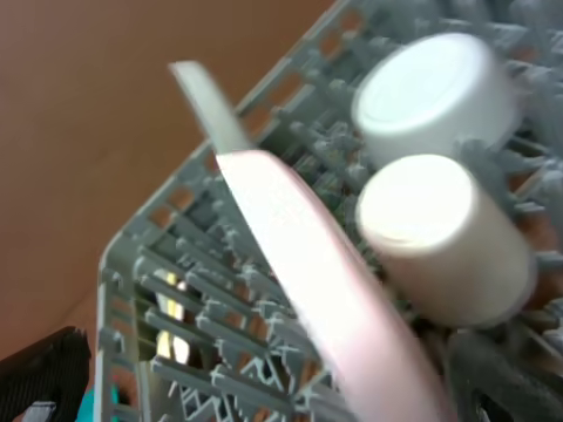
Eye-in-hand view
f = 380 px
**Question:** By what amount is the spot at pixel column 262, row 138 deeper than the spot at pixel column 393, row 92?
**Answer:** 6.7 in

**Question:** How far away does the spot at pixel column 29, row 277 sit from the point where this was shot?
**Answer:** 25.0 in

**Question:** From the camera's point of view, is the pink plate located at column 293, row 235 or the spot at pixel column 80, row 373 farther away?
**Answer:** The pink plate located at column 293, row 235

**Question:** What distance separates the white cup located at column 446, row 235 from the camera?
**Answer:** 6.6 in

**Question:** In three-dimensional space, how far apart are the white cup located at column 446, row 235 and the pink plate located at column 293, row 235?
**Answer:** 2.6 in

